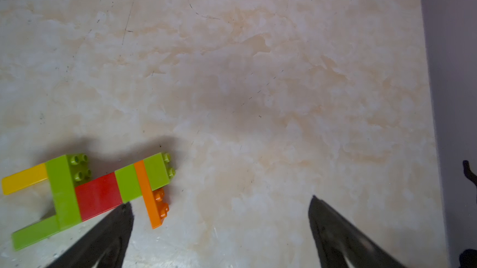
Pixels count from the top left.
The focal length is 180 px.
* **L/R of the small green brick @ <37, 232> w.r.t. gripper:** Left.
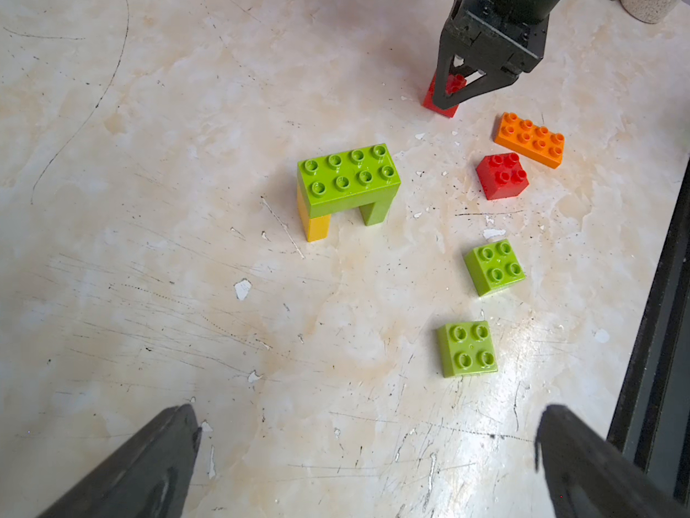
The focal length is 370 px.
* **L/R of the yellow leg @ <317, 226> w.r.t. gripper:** Left.
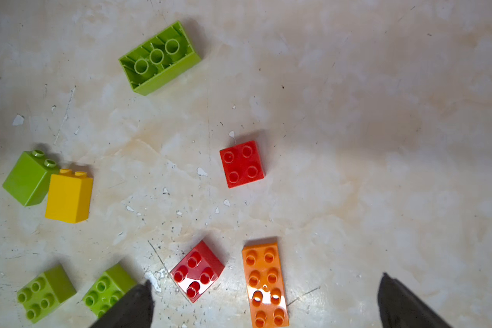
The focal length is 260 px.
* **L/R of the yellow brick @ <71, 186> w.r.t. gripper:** Left.
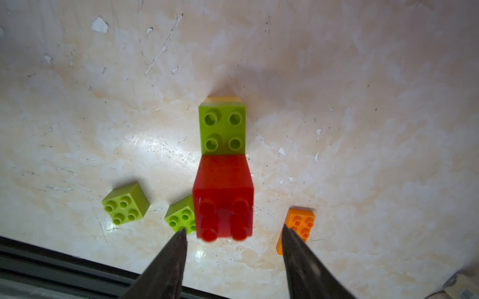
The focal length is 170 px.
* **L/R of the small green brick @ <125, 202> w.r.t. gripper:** Left.
